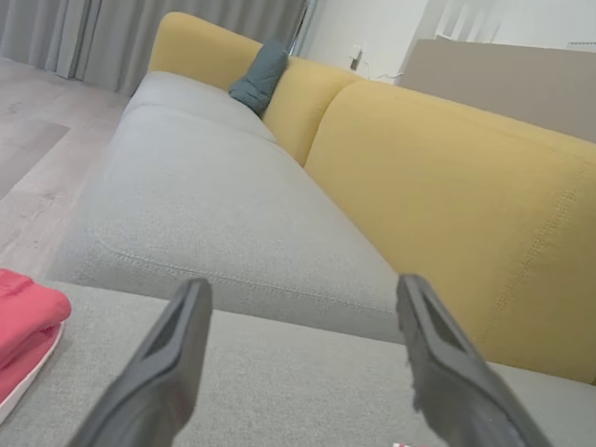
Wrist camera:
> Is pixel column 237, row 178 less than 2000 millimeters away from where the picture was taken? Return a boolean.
true
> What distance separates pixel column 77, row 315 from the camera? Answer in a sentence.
The distance from the camera to pixel column 77, row 315 comes out to 378 millimeters.
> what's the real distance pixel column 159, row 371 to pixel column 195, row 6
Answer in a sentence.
Going straight from pixel column 159, row 371 to pixel column 195, row 6 covers 3807 millimeters.
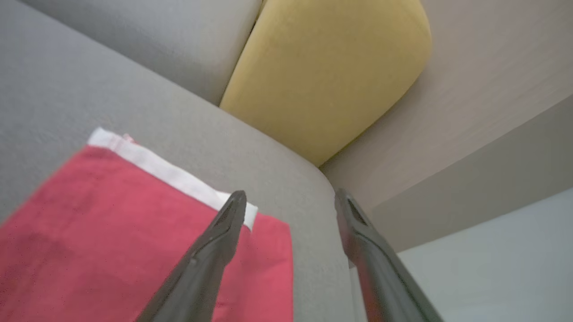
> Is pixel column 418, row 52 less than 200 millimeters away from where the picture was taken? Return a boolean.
false
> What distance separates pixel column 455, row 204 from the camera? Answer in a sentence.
The distance from the camera to pixel column 455, row 204 comes out to 416 millimeters.
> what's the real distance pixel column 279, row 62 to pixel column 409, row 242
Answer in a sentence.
Going straight from pixel column 279, row 62 to pixel column 409, row 242 covers 511 millimeters.
